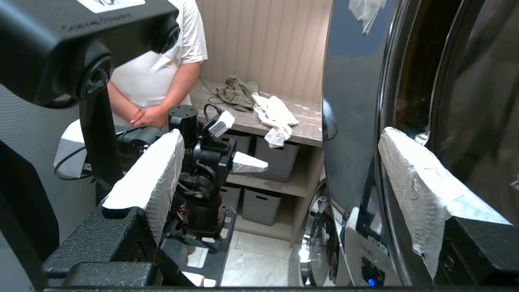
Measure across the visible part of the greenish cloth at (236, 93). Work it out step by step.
True size ≈ 15.5 cm
Opposite edges: (232, 106), (241, 80)
Size in the image = √((241 − 232)² + (106 − 80)²) = 28 px
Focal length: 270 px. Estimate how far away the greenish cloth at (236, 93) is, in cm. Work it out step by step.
Depth = focal length × true size ÷ size in the image = 270 × 15.5 ÷ 28 = 149.5 cm
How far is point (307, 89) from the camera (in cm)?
164.2
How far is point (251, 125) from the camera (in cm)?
130.4
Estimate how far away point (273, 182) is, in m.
1.569
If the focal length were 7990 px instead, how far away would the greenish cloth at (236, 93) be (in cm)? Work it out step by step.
Depth = focal length × true size ÷ size in the image = 7990 × 15.5 ÷ 28 = 4423.0 cm
